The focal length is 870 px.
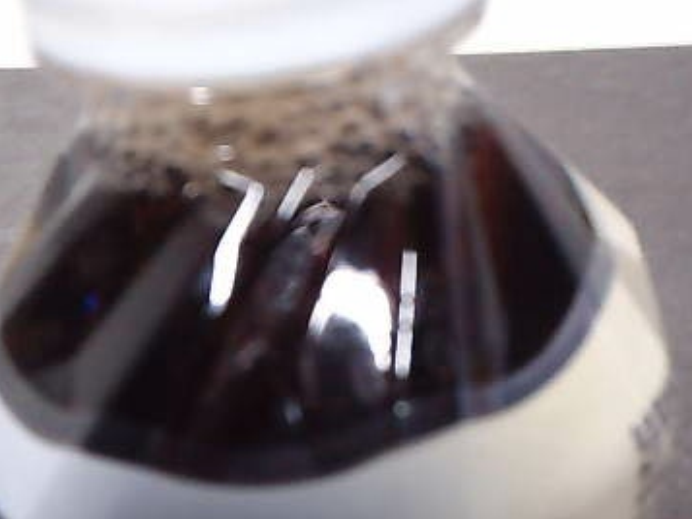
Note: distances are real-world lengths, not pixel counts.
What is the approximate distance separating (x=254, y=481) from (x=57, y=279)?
105 mm

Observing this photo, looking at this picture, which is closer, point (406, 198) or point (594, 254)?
point (406, 198)

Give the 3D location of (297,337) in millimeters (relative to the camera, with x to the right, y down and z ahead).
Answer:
(-4, 7, 73)

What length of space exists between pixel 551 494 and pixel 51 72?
2.085 feet

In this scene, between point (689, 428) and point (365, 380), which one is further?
point (689, 428)

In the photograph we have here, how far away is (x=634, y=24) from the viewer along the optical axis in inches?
22.24

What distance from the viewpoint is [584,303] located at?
7.30 inches

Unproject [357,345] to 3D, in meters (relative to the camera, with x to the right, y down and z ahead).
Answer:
(0.001, 0.007, 0.073)

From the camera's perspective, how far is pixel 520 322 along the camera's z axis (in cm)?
13.8

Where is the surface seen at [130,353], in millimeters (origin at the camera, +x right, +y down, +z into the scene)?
(-20, 9, 79)

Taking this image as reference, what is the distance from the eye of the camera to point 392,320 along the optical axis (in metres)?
0.08

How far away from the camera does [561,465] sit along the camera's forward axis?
9.1 cm

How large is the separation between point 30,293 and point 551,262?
108mm

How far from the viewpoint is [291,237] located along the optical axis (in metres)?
0.12

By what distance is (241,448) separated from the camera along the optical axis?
5.6 centimetres

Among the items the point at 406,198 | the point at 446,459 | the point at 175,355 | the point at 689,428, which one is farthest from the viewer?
the point at 689,428

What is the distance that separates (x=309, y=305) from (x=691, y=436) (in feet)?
0.83

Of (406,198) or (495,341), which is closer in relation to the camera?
(495,341)

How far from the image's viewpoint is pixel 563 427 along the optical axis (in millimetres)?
109

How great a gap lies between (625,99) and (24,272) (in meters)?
0.42

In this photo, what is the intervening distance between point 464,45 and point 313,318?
54.0 centimetres

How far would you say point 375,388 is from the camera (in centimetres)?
6.3

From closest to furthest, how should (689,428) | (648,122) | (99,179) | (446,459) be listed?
1. (446,459)
2. (99,179)
3. (689,428)
4. (648,122)
